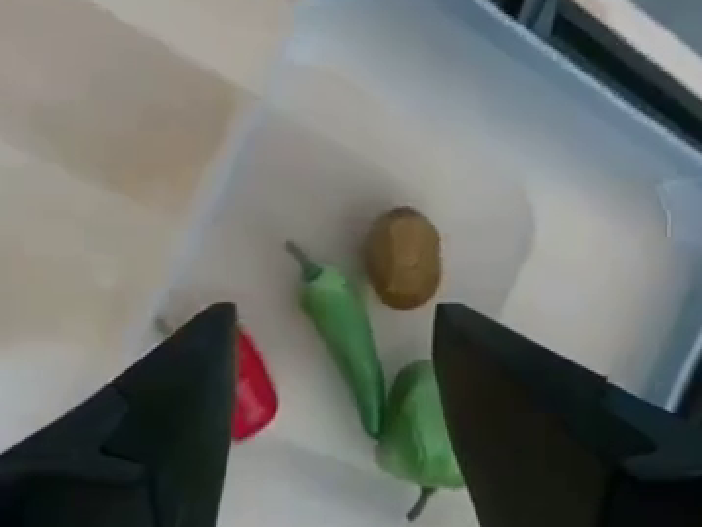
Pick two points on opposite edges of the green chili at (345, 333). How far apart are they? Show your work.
Real span ≈ 1.5 cm
Endpoints: (326, 343), (370, 321)
Span in pixels = √((370 − 326)² + (343 − 321)²) = 49 px
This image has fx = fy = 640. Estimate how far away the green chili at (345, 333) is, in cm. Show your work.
Depth = focal length × real span ÷ span in pixels = 640 × 1.5 ÷ 49 = 19.6 cm
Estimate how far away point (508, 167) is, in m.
0.211
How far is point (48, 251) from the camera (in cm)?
17.4
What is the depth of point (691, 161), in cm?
15.4
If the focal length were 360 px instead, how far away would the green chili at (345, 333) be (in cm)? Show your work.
Depth = focal length × real span ÷ span in pixels = 360 × 1.5 ÷ 49 = 11.0 cm
